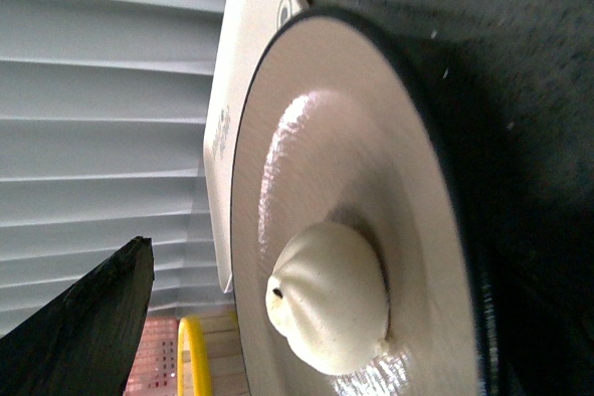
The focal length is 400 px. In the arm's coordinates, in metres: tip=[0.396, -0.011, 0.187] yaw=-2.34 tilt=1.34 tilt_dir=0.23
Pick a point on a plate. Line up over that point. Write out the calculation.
Plate: at (336, 147)
Spot straight below the gripper: (529, 239)
Offset right in the image: about -0.079 m
Offset up in the image: about 0.031 m
Image right, in the arm's axes = (cos(yaw), sin(yaw)) = (cos(-2.34), sin(-2.34)) = (-0.696, -0.718)
Image up, in the arm's axes = (-sin(yaw), cos(yaw)) = (0.718, -0.696)
Move = offset right * image right + offset up * image up = -0.079 * (-0.696, -0.718) + 0.031 * (0.718, -0.696) = (0.077, 0.035) m
Target = tip + move = (0.396, -0.011) + (0.077, 0.035) = (0.473, 0.024) m
Length of the move = sqrt(0.077^2 + 0.035^2) = 0.085 m
Lined up before the move (within 0.02 m)? 0.085 >= 0.02, so no
